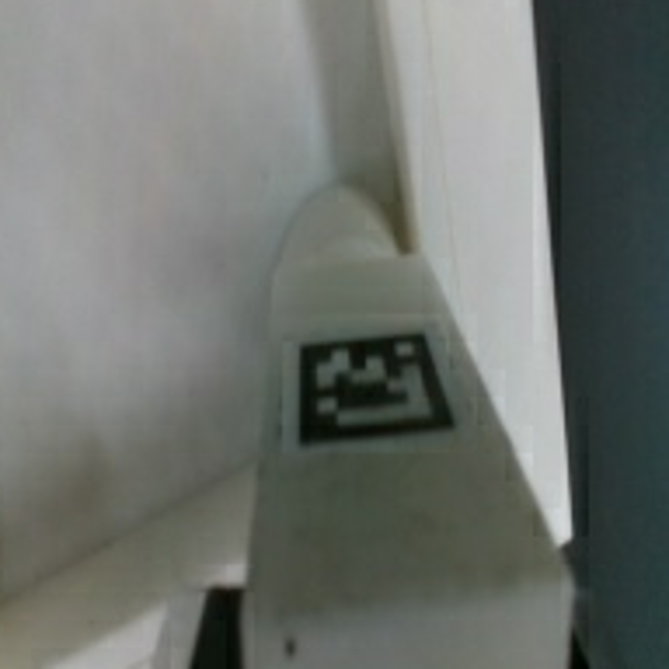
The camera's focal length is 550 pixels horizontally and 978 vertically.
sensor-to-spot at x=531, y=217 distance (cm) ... 11.7
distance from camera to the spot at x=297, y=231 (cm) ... 13.5
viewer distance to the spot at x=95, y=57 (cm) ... 12.7
